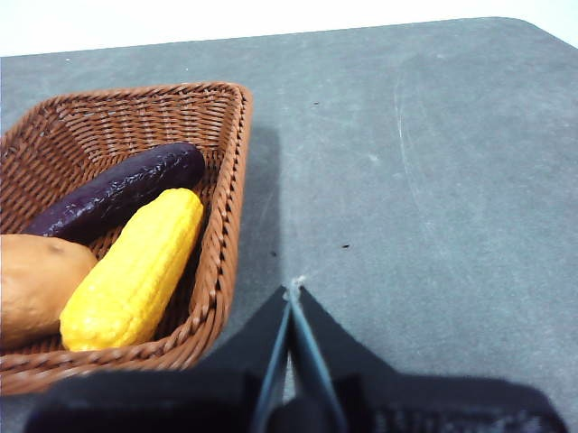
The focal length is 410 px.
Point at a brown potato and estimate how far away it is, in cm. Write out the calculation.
Location: (32, 287)
Edges: (48, 237), (48, 334)
Apparent size = 334 − 237 = 97 px
True size ≈ 5.1 cm
Depth = focal length × true size ÷ apparent size = 410 × 5.1 ÷ 97 = 21.6 cm
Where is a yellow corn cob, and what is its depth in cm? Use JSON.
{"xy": [136, 269], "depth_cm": 21.7}
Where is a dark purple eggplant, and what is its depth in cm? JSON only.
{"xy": [118, 191], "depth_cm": 28.8}
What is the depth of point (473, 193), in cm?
33.4
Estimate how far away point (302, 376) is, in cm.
10.5
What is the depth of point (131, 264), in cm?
21.9
